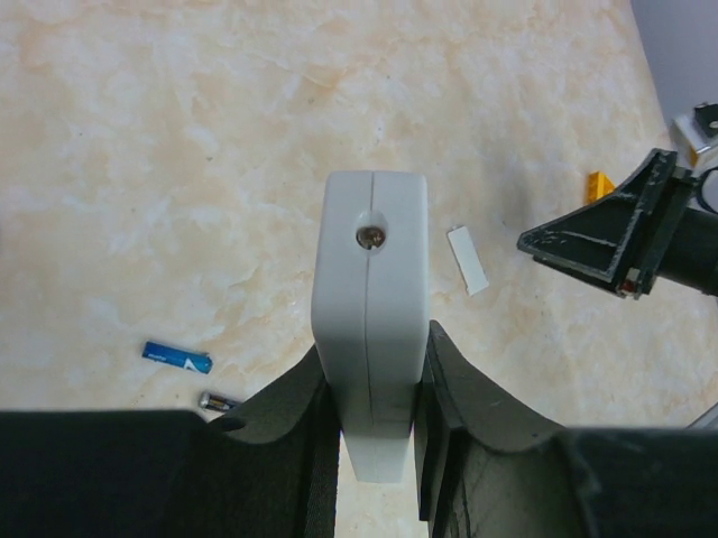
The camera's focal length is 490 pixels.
| depth of pixel (123, 356) (m) | 0.308 |
| pixel (586, 47) distance to camera (m) | 0.604 |
| pixel (402, 351) vs pixel (218, 52) farther | pixel (218, 52) |
| pixel (511, 155) vs pixel (75, 137) nearer | pixel (75, 137) |
| pixel (368, 250) range from camera (m) | 0.085 |
